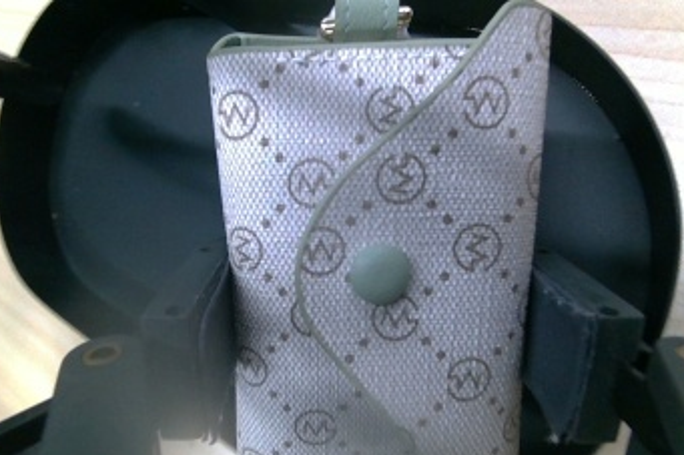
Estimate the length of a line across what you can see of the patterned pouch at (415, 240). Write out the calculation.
Physical span: about 5.4 cm
Opposite edges: (229, 240), (532, 240)
Span in pixels = 532 - 229 = 303 px
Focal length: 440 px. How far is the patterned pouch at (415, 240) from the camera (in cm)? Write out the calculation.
Depth = focal length * physical span / span in pixels = 440 * 5.4 / 303 = 7.8 cm
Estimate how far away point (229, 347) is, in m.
0.083
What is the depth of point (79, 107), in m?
0.238
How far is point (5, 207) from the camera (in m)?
0.230
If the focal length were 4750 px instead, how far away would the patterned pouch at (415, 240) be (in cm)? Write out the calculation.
Depth = focal length * physical span / span in pixels = 4750 * 5.4 / 303 = 84.7 cm
